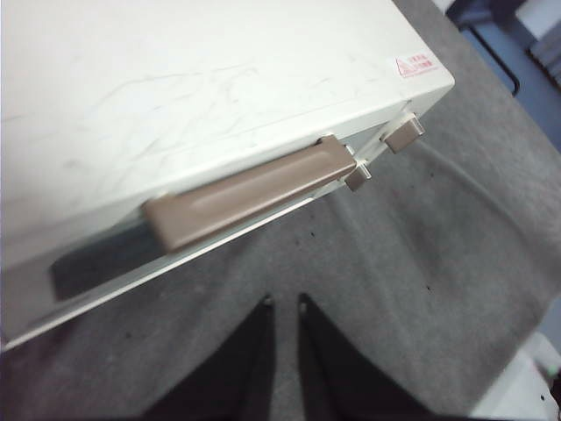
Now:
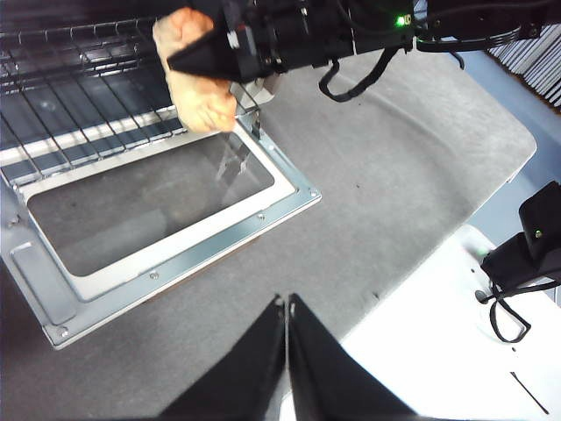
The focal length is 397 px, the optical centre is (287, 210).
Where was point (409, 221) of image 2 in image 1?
[480, 333]
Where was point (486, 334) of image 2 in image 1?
out of view
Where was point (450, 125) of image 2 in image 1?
[524, 201]
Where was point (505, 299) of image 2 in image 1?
out of view
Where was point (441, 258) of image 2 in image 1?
[511, 382]
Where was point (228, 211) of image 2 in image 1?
hidden
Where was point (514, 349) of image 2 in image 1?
out of view
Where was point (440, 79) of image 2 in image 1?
[514, 138]
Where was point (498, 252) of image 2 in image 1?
out of view
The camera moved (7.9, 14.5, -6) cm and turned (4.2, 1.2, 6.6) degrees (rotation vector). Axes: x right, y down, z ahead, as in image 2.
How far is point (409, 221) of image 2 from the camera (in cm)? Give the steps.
Same point in image 1: (480, 333)
Lens distortion: small
With the camera's turn undone = (480, 333) rotated by (-4.2, -1.2, -6.6) degrees = (489, 341)
Disparity in y = 341 - 221 = 120 px
Pixels from centre = 341 - 210 = 131 px
Depth = (focal length * move down - pixels from centre * move ahead) / disparity = (397 * 14.5 - 131 * (-6)) / 120 = (5756.5 - (-786)) / 120 = 6542.5 / 120 = 54.5 cm
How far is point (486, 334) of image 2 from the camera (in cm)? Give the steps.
Same point in image 1: out of view, so can't triangulate
Depth by eye ~ 48.4 cm
